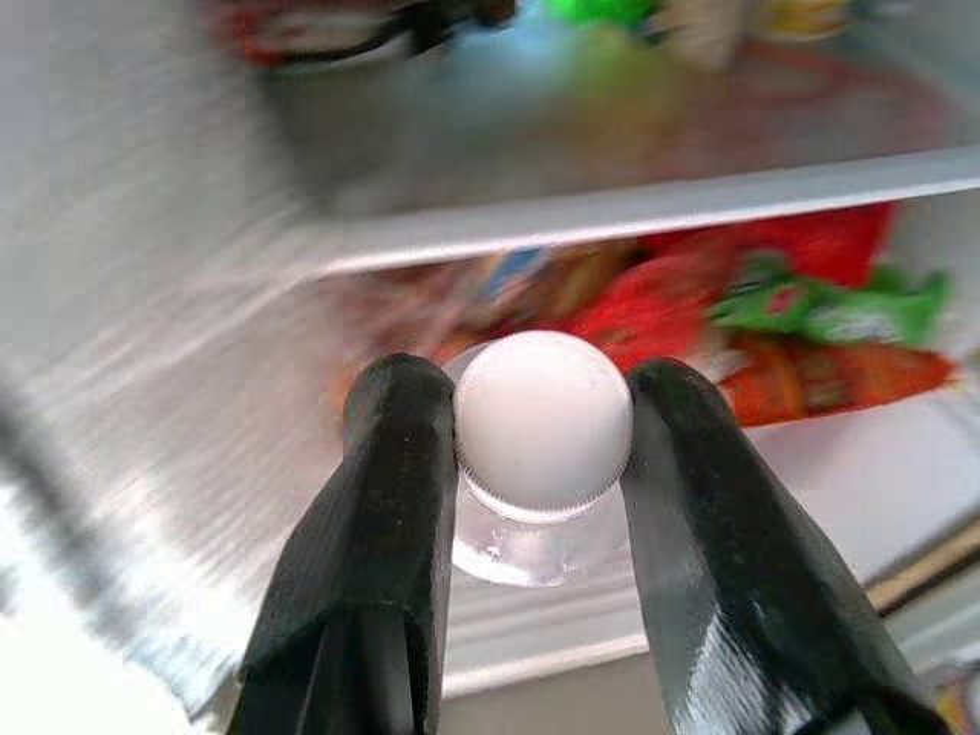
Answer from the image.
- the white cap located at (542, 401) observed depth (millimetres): 94
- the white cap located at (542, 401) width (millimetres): 26
